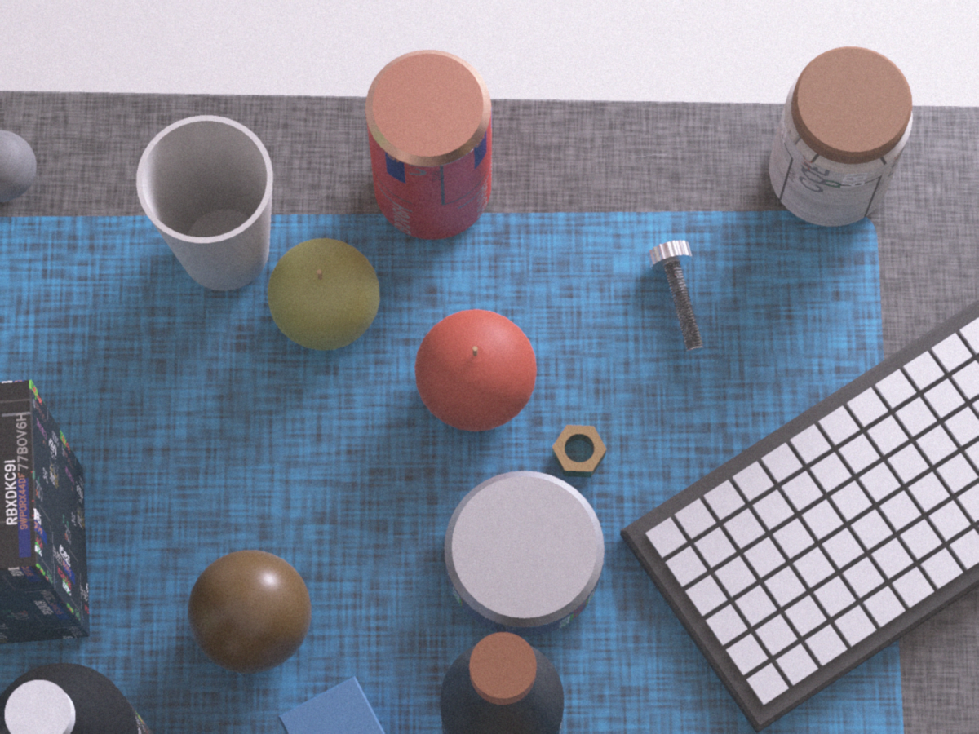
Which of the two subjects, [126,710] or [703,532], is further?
[703,532]

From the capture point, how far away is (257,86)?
2.517 metres

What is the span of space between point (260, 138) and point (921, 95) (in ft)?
3.754

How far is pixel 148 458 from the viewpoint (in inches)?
57.36

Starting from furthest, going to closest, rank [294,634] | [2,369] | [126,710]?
[2,369]
[294,634]
[126,710]

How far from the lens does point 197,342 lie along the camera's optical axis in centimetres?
147.6

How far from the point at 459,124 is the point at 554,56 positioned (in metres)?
1.158

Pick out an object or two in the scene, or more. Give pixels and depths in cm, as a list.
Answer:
- ball (249, 612): 136.7 cm

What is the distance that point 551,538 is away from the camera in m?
1.408

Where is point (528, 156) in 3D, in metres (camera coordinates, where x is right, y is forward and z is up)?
(0.022, 1.510, 0.119)

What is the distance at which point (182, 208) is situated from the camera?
1467 millimetres

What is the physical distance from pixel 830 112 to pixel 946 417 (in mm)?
183

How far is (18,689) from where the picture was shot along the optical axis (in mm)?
1206

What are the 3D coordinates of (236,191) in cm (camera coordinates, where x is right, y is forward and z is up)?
(-14.0, 147.0, 9.7)

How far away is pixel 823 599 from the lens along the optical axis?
55.77 inches

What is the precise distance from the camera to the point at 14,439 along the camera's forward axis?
1281 millimetres

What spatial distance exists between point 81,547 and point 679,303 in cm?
35.2
